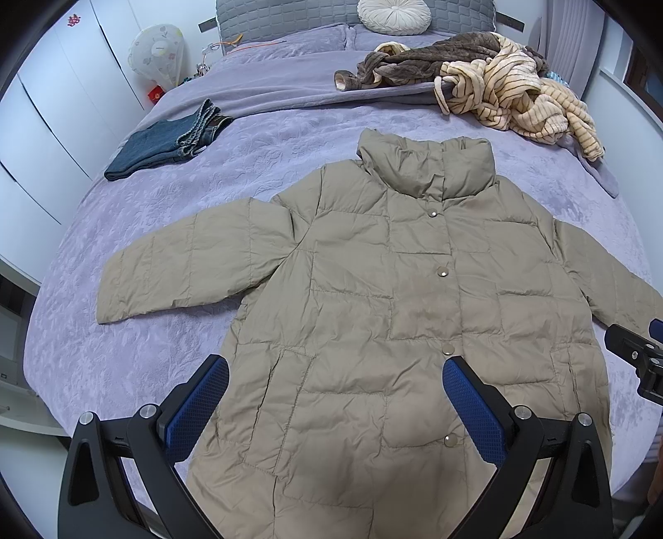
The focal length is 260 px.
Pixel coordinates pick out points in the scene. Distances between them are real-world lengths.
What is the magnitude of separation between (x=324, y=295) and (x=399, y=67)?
0.536m

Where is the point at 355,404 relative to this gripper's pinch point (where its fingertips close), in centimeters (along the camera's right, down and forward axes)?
(2.5, 9.3, 11.5)

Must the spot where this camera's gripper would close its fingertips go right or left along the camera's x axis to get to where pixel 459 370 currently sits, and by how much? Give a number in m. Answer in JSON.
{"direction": "right", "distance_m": 0.053}

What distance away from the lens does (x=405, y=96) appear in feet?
1.672

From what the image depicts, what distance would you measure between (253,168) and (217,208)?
13.4 centimetres

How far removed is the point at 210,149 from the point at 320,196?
375 mm

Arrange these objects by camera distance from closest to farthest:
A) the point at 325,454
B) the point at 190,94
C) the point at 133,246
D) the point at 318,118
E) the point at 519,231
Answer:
1. the point at 325,454
2. the point at 519,231
3. the point at 133,246
4. the point at 318,118
5. the point at 190,94

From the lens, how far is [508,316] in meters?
0.262

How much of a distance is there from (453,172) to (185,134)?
2.044ft

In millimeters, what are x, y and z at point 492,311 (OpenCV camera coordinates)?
(199, 36, 270)

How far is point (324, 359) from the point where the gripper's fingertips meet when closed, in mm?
153

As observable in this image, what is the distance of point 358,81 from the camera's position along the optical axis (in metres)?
0.512

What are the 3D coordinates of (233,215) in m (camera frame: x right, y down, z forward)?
(-0.152, -0.104, 0.369)

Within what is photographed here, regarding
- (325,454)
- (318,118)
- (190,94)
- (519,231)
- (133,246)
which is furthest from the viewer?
(190,94)

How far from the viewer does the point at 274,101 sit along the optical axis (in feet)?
1.837

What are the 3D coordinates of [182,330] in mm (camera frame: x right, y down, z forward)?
(-222, 72, 331)

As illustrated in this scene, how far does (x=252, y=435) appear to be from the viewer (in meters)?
0.245

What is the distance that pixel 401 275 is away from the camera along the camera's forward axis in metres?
0.315

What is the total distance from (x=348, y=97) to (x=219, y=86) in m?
0.558

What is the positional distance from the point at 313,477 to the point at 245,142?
63.4cm

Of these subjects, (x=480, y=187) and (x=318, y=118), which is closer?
(x=480, y=187)

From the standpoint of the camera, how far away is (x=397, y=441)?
215mm

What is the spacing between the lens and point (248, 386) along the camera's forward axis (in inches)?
10.46

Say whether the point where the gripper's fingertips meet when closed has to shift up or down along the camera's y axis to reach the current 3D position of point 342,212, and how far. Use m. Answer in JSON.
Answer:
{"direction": "up", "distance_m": 0.136}

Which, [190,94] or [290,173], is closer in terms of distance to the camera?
[290,173]

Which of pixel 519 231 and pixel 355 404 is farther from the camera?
pixel 519 231

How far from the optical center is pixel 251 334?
301 millimetres
